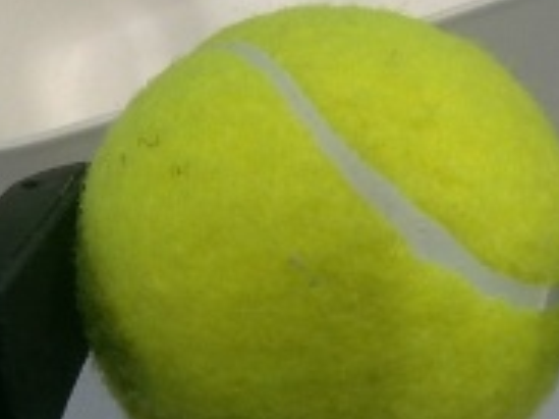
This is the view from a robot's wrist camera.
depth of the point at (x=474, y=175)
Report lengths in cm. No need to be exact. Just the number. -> 7
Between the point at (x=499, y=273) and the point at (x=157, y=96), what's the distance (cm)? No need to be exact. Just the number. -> 5
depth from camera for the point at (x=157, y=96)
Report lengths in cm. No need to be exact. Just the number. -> 8
